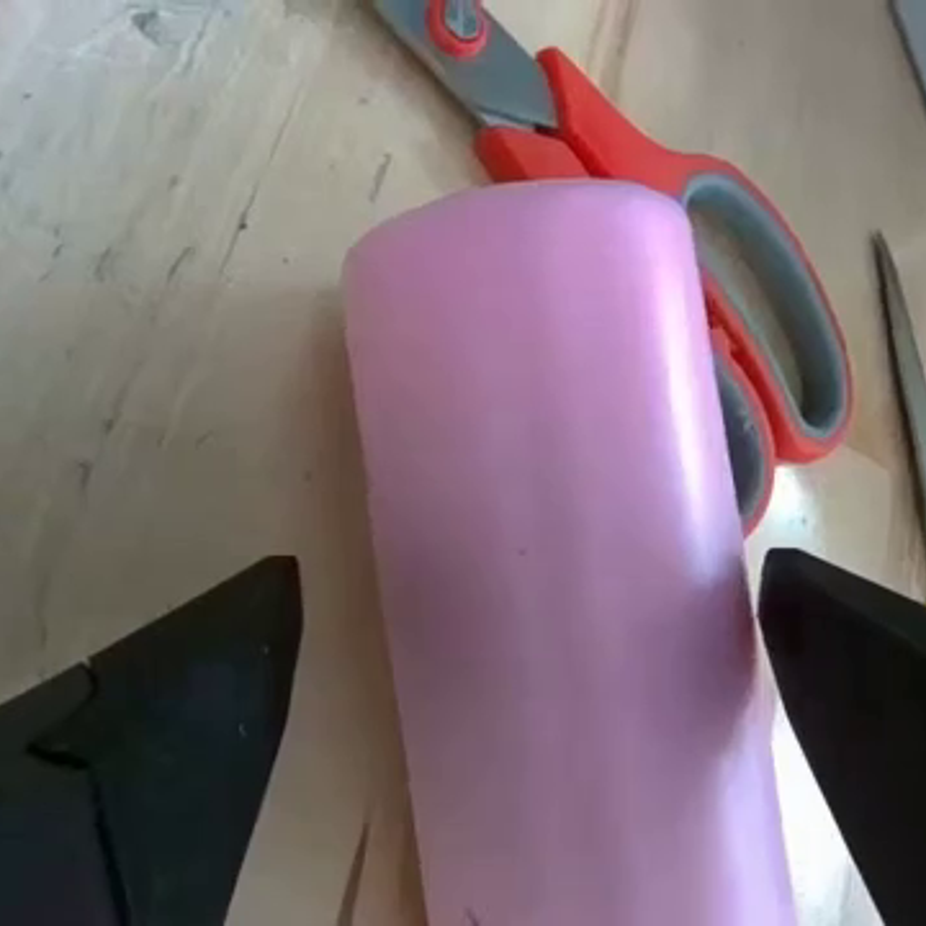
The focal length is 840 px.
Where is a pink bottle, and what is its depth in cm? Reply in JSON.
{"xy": [567, 515], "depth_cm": 9.3}
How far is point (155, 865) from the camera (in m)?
0.07
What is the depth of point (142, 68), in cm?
11.7
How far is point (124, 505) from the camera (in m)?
0.11
